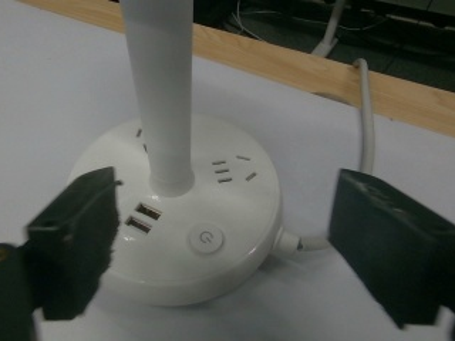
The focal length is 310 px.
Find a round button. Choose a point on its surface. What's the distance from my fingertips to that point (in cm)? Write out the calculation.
Where the fingertips would meet: at (217, 188), depth ≈ 11.2 cm
Round button: at (206, 237), depth ≈ 14.4 cm
Ahead = object depth - fingertip depth = 14.4 - 11.2 = 3.2 cm
Right of the fingertips ≈ -0.2 cm
Down from the fingertips ≈ 2.5 cm
Distance = sqrt(ahead^2 + right^2 + down^2) = sqrt(3.2^2 + (-0.2)^2 + 2.5^2) = 4.1 cm
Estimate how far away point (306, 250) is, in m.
0.16
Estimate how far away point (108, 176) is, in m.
0.09
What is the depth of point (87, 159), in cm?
17.7
